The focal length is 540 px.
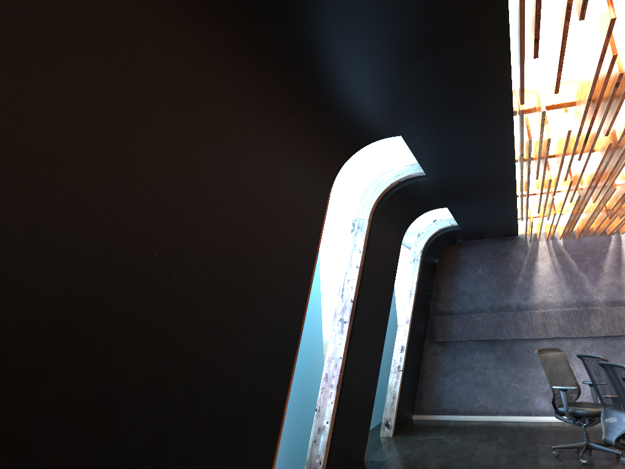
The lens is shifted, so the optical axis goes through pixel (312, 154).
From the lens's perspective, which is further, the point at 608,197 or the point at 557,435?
the point at 557,435

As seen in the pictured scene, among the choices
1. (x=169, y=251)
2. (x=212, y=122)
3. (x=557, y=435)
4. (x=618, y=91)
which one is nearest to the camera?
(x=169, y=251)

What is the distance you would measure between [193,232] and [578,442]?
628cm

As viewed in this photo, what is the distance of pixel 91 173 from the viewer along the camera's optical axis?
82.1 inches

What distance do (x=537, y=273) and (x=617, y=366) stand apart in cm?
580

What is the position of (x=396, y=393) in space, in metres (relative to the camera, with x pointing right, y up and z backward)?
(1.29, -3.67, -8.20)

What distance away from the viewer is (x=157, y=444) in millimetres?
2668

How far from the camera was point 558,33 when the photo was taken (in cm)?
287

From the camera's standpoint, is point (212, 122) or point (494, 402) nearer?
point (212, 122)

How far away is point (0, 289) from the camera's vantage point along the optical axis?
178 centimetres

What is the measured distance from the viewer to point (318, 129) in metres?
3.83

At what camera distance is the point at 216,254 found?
297 cm

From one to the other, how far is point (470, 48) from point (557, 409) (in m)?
5.41

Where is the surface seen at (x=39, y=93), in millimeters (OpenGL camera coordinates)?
(-935, 207, -1837)

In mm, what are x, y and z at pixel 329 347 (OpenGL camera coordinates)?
(172, -1974, -5477)

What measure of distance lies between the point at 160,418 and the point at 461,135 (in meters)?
3.04

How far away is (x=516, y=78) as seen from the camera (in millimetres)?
3538

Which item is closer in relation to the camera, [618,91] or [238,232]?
[238,232]

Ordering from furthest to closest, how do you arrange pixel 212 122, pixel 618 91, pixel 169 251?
pixel 618 91
pixel 212 122
pixel 169 251

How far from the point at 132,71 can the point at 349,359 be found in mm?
4271

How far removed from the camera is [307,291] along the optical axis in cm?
428

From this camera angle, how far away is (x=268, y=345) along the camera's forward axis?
3721 millimetres

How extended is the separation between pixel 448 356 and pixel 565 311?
7.07ft
